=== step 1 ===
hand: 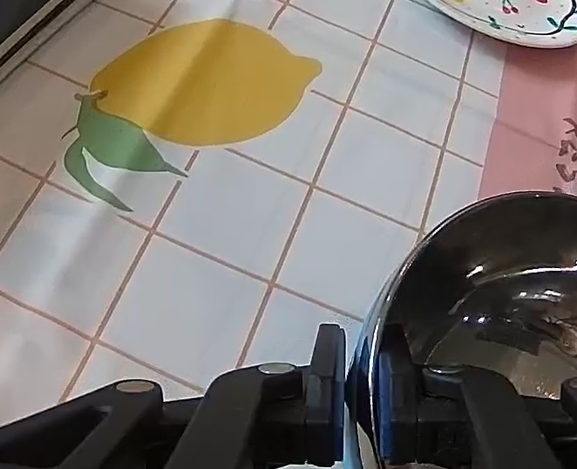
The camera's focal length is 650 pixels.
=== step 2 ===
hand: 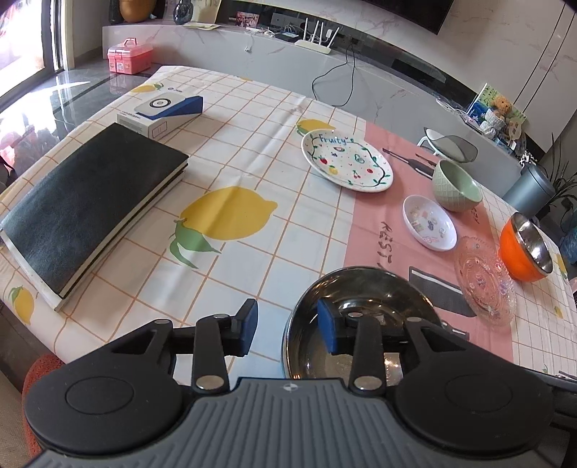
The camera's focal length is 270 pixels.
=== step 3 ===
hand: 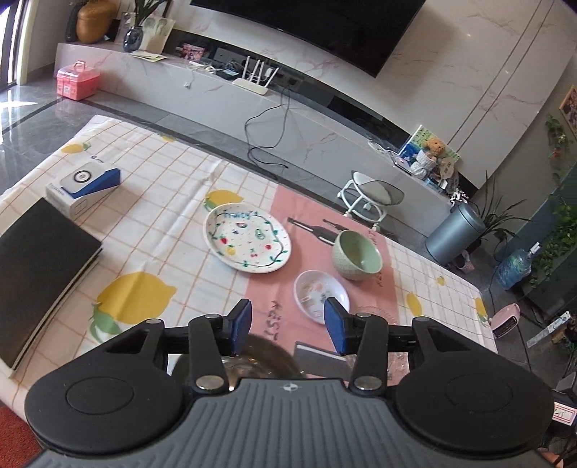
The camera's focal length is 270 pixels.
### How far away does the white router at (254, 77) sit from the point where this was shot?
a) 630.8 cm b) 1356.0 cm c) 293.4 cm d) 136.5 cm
d)

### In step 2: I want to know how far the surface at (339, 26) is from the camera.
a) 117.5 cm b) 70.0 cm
a)

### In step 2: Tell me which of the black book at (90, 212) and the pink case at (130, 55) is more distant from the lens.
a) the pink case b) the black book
a)

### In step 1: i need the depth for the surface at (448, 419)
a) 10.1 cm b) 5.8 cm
a)

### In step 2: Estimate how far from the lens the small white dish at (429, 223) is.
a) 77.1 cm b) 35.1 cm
b)

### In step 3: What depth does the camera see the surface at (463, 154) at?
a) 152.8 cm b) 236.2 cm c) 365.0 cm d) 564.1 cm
a)

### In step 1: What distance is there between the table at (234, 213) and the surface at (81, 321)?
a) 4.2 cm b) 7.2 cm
b)

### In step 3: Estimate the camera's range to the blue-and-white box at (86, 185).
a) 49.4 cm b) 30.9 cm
b)

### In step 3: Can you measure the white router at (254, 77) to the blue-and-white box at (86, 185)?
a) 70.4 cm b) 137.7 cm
b)

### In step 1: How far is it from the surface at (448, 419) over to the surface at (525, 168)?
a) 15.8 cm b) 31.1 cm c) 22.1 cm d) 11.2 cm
c)

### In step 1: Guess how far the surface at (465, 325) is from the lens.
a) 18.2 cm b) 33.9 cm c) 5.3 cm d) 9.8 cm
a)

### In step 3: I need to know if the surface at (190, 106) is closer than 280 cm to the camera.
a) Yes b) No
a)

